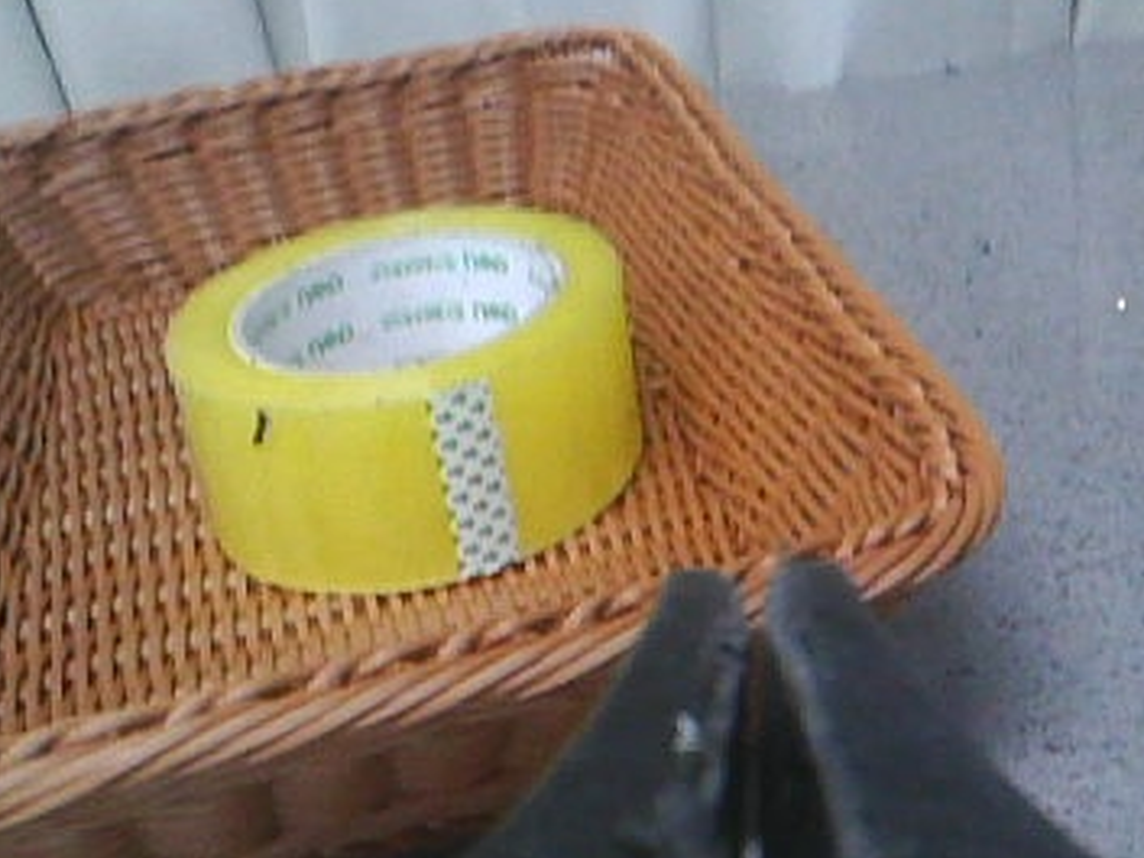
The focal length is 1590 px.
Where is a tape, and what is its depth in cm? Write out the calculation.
Pixel: (409, 383)
Edge pixels: (189, 442), (631, 358)
Apparent size = sqrt((631 - 189)^2 + (442 - 358)^2) = 450 px
Actual size ≈ 10.3 cm
Depth = focal length * actual size / apparent size = 1590 * 10.3 / 450 = 36.4 cm
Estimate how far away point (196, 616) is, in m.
0.37
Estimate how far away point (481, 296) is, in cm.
42.9
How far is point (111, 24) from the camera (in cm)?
62.6
